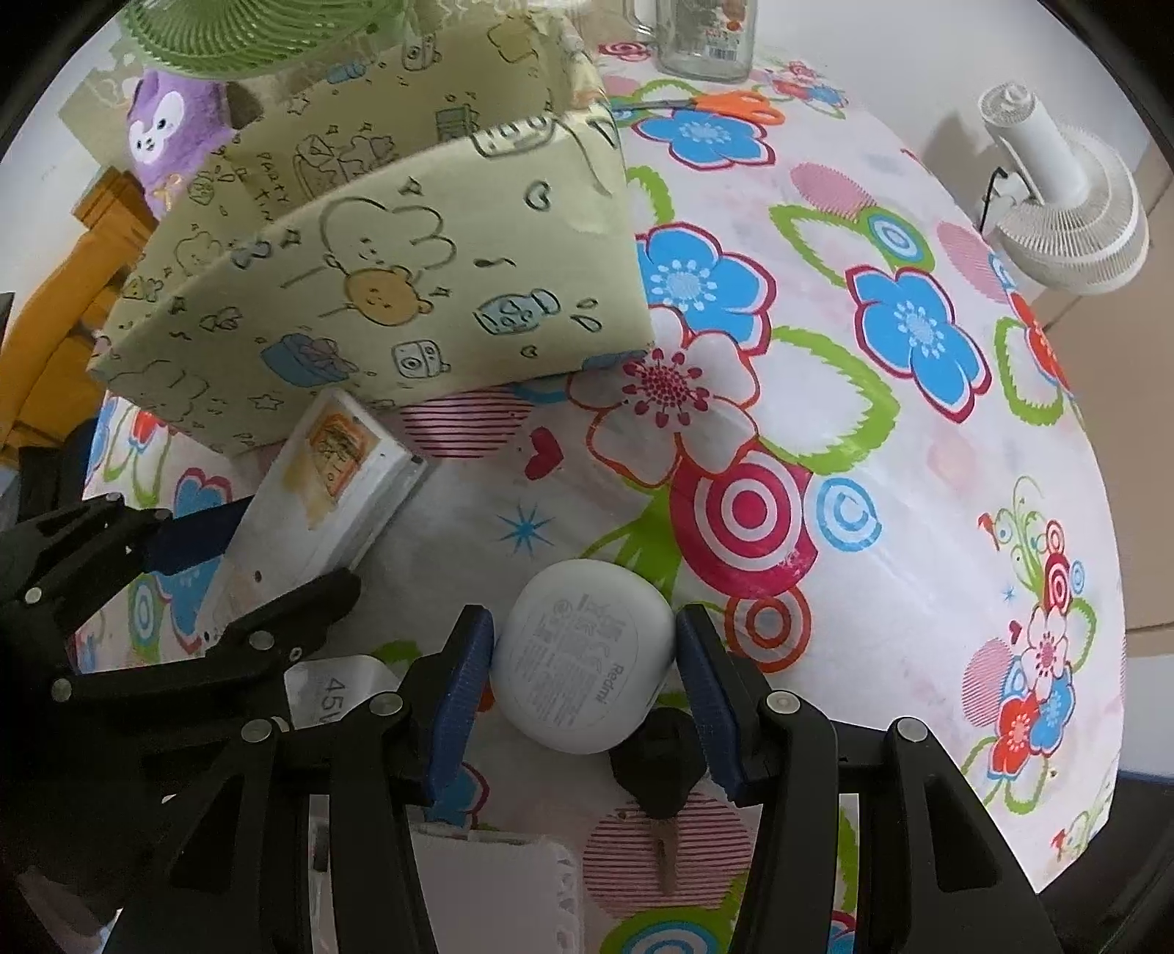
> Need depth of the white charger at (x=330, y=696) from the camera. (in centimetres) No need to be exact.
11cm.
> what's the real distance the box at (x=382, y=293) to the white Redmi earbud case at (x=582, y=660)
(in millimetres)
106mm.
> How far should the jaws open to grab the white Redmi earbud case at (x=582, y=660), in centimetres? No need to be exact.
4cm.
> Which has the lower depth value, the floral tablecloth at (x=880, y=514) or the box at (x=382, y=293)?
The box.
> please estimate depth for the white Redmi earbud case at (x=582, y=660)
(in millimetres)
106mm.
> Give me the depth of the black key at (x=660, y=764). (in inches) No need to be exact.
5in.
